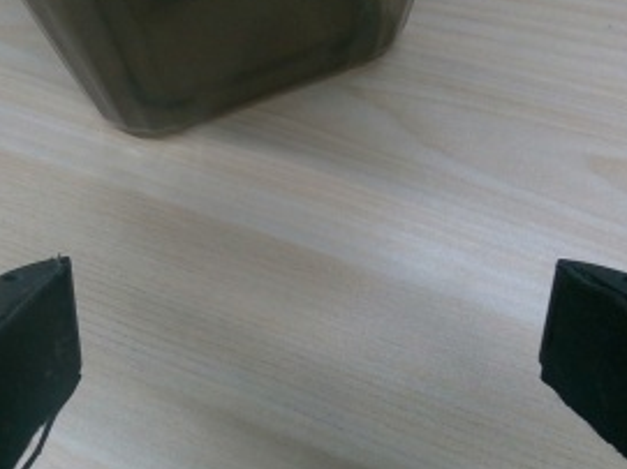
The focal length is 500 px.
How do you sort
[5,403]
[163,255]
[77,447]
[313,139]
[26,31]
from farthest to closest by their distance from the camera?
[26,31], [313,139], [163,255], [77,447], [5,403]

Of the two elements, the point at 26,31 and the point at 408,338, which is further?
the point at 26,31

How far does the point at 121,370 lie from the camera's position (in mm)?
144

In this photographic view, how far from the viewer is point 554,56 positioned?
0.205 m

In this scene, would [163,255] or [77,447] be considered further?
[163,255]

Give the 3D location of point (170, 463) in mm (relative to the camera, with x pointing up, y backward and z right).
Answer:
(-63, -133, -39)

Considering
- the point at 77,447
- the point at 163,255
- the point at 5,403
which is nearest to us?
the point at 5,403

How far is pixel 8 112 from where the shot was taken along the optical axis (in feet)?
0.616

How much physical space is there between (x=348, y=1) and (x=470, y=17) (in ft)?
0.244

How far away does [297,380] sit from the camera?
145 mm

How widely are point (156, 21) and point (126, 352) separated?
9.6cm

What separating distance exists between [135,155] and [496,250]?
129mm

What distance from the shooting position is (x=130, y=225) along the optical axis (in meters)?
0.166

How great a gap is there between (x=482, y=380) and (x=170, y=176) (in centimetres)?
12.0

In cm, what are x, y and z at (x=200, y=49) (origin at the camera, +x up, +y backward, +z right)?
(5.7, -15.3, -3.5)

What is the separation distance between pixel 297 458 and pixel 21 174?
0.137 m

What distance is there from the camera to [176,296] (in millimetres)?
155

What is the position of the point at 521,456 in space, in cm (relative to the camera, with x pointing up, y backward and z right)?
(-5.9, -13.8, 5.5)

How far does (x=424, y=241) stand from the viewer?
0.547ft

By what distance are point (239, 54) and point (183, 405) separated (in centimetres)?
11.1

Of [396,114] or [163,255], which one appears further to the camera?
[396,114]

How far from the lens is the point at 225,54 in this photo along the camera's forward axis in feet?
0.523

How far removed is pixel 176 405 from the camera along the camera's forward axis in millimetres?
140
